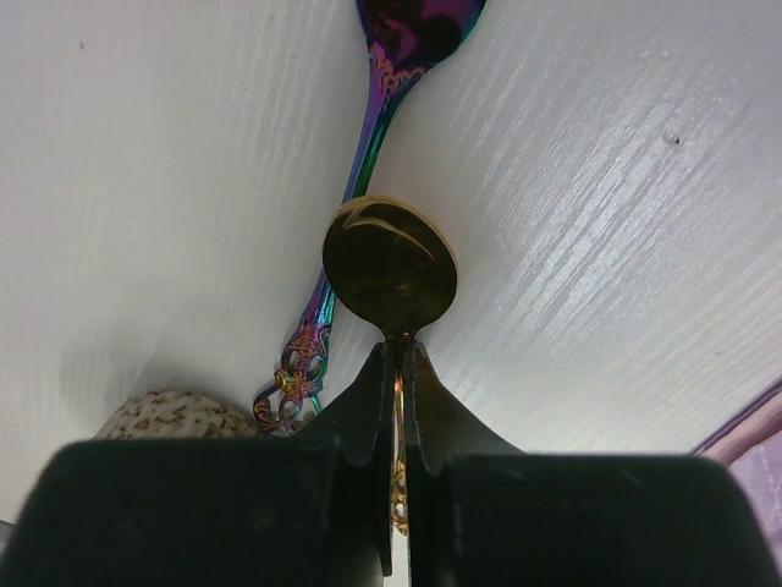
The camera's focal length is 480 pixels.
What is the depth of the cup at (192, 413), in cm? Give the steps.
Physical span ≈ 4.5 cm
Endpoints: (111, 415), (243, 412)
Span in pixels = √((243 - 111)² + (415 - 412)²) = 132 px
Distance from the camera = focal length · physical span / span in pixels = 480 · 4.5 / 132 = 16.4 cm
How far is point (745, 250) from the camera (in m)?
0.12
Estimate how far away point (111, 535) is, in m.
0.03
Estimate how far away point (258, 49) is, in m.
0.10
